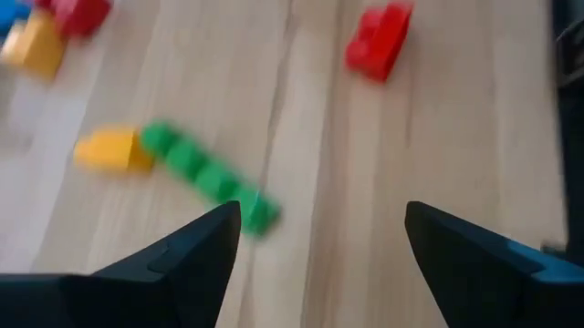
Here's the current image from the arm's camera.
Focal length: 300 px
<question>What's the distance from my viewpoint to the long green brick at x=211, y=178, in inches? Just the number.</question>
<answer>8.6</answer>
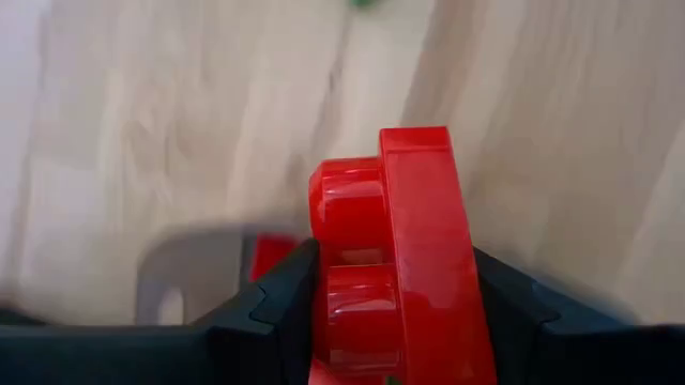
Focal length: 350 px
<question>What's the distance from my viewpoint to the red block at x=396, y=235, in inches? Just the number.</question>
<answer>3.1</answer>
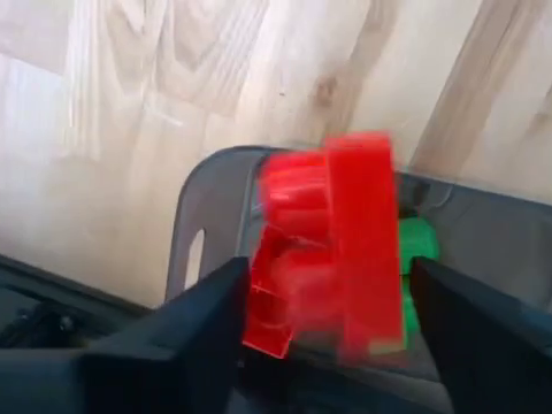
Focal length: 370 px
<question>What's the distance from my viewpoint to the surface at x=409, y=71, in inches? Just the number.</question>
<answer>7.0</answer>
